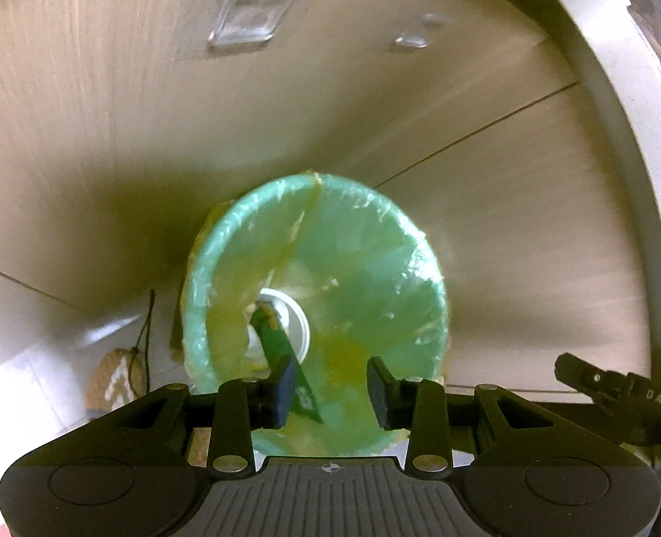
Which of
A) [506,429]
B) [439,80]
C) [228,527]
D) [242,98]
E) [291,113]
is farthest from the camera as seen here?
[439,80]

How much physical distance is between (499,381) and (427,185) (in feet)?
0.98

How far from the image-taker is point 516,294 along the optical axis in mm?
361

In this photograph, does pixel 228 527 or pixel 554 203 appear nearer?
pixel 228 527

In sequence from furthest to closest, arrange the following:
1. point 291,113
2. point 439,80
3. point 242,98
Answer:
point 439,80, point 291,113, point 242,98

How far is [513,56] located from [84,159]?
33.2 cm

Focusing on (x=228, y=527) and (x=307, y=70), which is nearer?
(x=228, y=527)

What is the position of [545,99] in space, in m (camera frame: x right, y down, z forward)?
(0.204, -0.164, 0.242)

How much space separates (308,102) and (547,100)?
0.745ft

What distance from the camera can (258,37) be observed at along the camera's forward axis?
117 millimetres

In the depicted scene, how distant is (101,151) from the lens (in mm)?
133

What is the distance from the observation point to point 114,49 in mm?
80

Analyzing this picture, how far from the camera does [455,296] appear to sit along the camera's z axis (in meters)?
0.44

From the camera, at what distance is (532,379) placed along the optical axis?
382 millimetres

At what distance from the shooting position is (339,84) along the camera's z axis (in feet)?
0.66

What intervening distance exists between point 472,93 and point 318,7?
0.790 feet

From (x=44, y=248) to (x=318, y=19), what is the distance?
211 millimetres

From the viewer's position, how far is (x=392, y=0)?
120 millimetres

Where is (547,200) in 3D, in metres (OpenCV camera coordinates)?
(0.221, -0.072, 0.289)

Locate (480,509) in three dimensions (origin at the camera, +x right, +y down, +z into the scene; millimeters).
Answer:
(26, 41, 42)

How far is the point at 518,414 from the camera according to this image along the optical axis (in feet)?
0.24

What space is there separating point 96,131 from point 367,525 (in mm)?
170

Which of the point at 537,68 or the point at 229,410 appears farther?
the point at 537,68
